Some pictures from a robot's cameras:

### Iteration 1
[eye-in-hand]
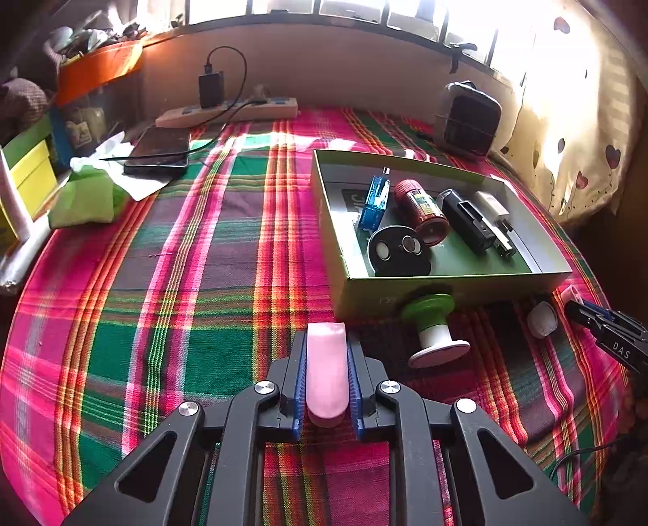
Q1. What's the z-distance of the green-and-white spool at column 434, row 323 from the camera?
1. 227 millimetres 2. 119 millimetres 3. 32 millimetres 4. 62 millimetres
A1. 2

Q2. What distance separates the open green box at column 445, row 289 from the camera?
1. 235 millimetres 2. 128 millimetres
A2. 2


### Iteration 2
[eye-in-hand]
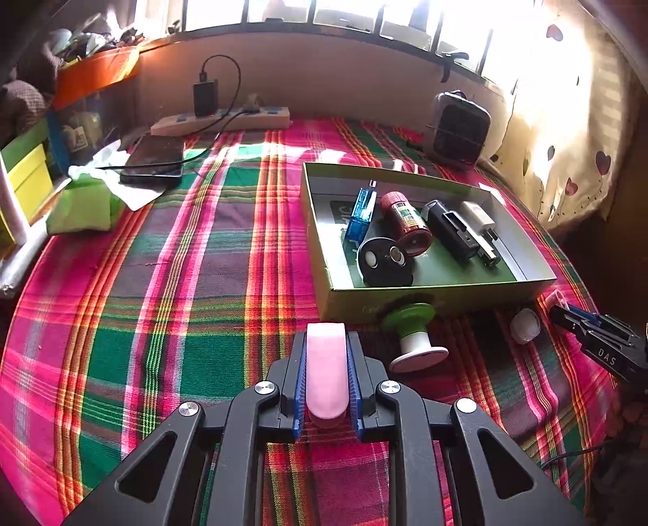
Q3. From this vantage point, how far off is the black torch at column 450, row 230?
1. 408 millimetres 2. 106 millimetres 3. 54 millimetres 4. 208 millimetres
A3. 4

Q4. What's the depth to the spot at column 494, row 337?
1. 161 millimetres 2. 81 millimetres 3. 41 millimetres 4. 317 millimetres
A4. 1

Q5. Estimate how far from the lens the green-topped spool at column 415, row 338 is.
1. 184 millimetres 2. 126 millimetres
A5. 2


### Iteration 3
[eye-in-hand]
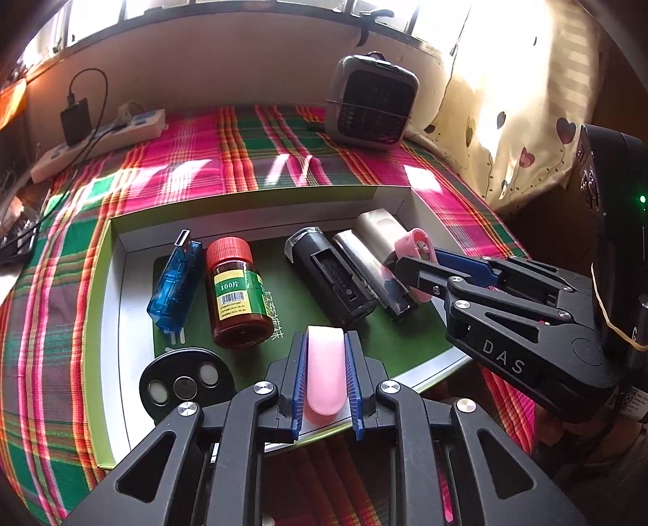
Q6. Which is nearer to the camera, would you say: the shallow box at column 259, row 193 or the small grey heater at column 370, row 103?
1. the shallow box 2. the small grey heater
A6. 1

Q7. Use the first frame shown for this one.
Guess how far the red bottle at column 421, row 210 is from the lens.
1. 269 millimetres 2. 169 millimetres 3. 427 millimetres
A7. 2

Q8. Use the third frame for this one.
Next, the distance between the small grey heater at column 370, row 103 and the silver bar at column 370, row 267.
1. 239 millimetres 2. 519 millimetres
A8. 1

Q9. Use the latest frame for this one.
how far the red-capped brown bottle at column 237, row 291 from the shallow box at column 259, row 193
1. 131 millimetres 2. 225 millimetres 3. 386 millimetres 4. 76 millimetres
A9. 4

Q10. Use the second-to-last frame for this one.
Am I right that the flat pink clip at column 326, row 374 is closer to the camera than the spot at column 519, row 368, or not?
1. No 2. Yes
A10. 2

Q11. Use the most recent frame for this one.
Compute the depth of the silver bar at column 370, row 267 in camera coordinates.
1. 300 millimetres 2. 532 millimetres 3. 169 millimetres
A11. 3

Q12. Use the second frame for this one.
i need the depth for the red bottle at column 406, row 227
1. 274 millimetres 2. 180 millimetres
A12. 2

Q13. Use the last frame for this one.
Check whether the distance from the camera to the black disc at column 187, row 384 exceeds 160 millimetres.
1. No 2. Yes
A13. 1

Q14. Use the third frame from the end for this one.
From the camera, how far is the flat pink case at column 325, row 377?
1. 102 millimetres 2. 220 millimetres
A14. 1

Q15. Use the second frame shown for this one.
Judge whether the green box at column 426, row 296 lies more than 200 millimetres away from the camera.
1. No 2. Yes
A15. 1

